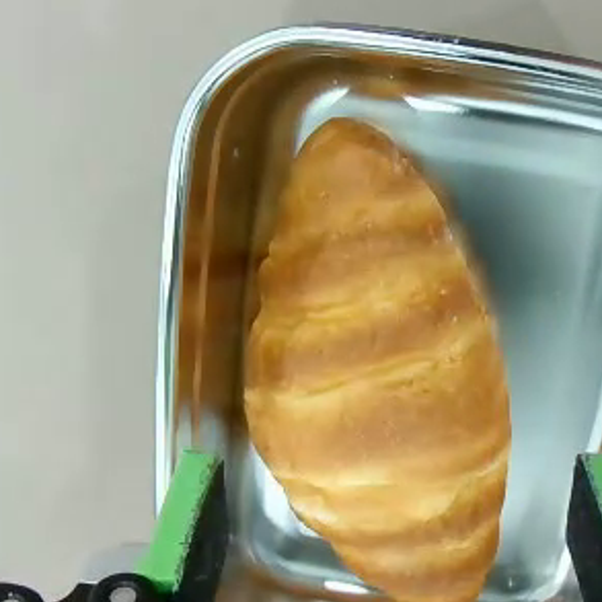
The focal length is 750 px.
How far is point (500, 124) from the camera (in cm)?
19.2
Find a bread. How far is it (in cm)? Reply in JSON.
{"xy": [374, 366], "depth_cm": 17.2}
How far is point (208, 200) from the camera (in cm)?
16.4
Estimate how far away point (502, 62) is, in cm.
13.7
